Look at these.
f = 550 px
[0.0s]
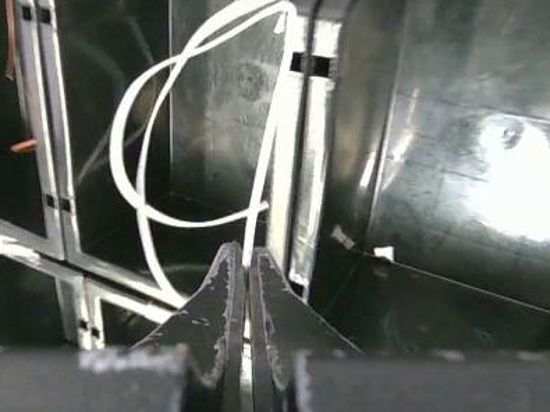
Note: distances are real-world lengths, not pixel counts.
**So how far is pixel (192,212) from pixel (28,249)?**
roughly 9.0 cm

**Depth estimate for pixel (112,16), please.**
Its depth is about 24.3 cm.

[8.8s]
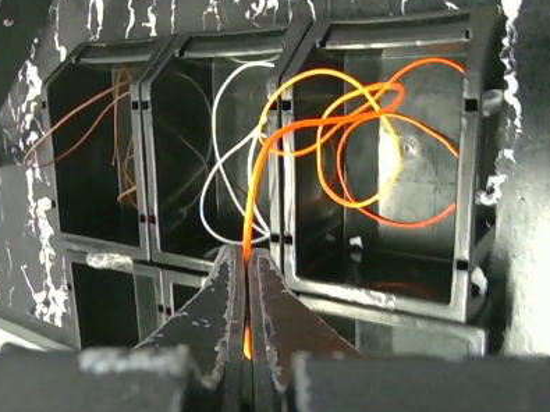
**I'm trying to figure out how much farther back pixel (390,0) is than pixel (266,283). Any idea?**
Looks like 26.9 cm.

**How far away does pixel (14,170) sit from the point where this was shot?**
63.5 cm from the camera.

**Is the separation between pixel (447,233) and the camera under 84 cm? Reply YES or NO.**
YES

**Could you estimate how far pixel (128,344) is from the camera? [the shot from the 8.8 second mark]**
I'd say 8.1 cm.

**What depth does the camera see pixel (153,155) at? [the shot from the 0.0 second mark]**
Estimated at 30.1 cm.

